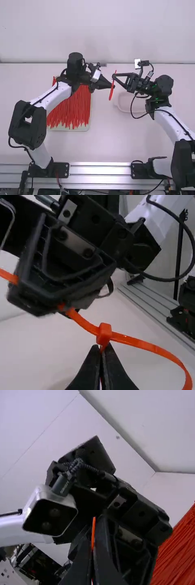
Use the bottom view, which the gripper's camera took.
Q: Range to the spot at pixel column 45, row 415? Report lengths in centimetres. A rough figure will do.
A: Close to 79 cm.
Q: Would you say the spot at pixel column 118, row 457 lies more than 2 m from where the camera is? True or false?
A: False.
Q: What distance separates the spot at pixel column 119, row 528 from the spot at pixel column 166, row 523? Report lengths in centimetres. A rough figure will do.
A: approx 4 cm
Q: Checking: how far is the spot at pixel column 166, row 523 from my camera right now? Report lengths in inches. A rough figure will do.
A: Estimated at 6 in.
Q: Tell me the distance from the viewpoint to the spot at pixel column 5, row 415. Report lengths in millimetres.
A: 754 mm from the camera.
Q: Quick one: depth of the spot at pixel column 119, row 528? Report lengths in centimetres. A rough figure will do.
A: Approximately 14 cm.
